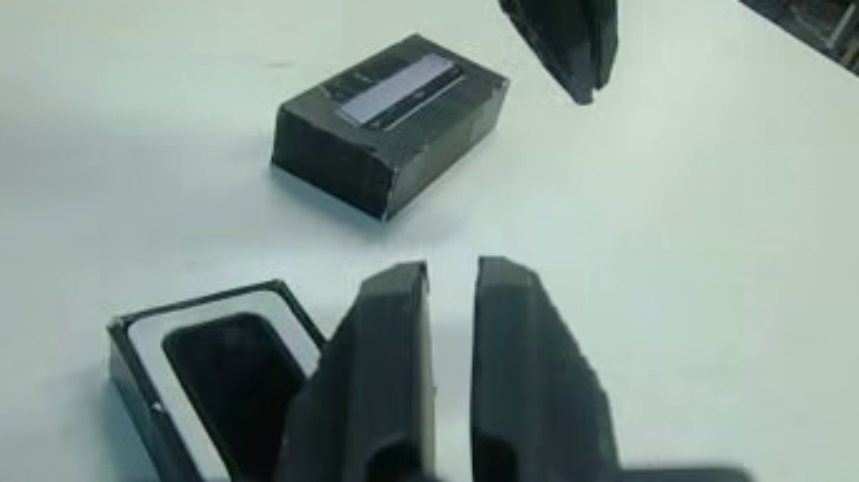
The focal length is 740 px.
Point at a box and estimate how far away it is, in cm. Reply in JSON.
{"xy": [385, 126], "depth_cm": 28.9}
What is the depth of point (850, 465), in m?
0.261
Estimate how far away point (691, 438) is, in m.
0.250
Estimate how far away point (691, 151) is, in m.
0.415
